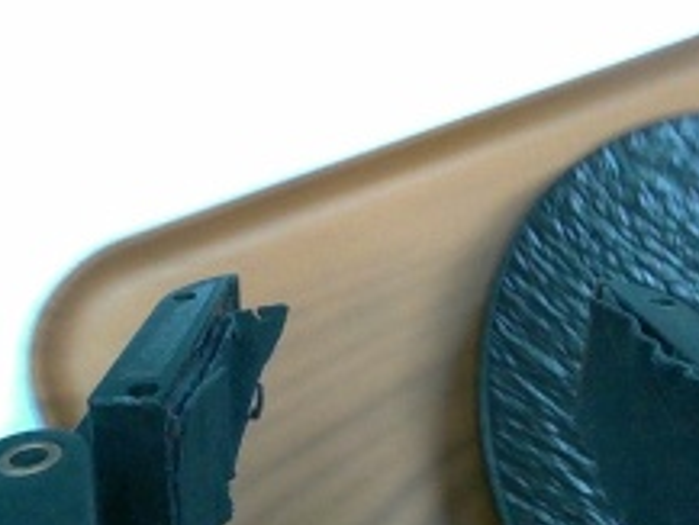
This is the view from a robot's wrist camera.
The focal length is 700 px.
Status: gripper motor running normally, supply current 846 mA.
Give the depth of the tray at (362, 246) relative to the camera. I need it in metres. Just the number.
0.207

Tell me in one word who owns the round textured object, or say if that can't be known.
Unknown

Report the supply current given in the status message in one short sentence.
The supply current is 846 mA.

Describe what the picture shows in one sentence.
A robot gripper's two dark, worn fingers are held over a brown tray with a rounded corner and a dark, round, textured object on it, against a bright white background.

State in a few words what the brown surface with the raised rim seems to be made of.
Wood or wood-look plastic

